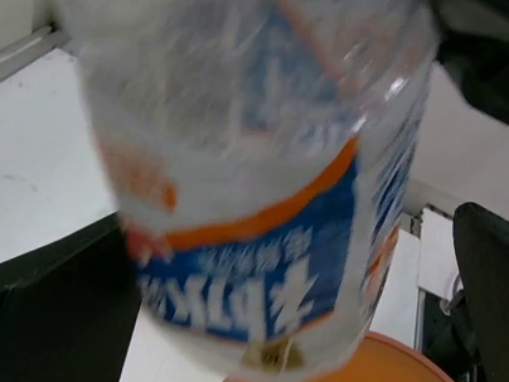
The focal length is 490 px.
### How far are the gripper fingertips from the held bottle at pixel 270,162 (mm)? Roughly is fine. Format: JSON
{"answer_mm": 70}

